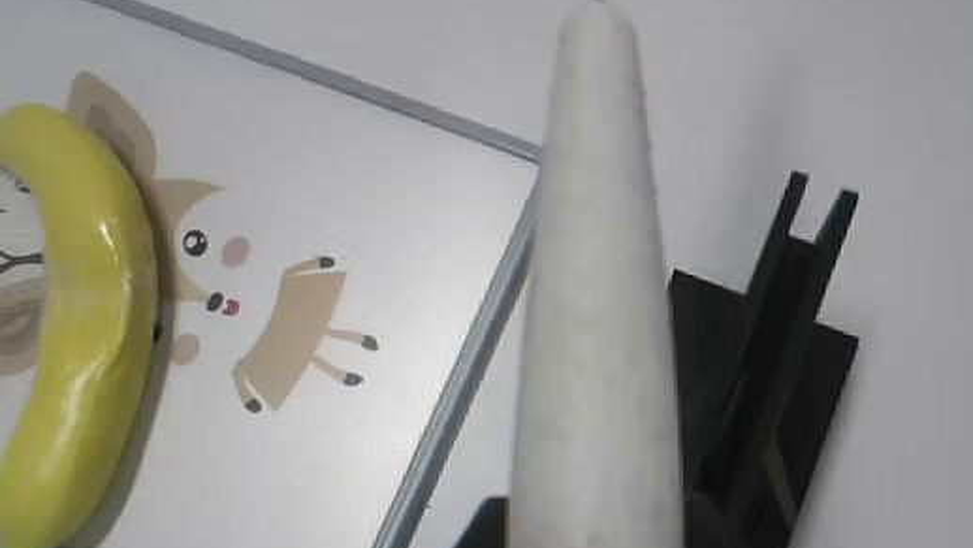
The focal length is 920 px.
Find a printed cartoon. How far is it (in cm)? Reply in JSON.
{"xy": [270, 371], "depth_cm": 35.7}
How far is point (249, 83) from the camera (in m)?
0.385
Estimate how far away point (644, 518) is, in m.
0.093
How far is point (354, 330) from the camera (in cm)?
36.1
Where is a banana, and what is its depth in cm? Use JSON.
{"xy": [64, 449], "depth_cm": 32.1}
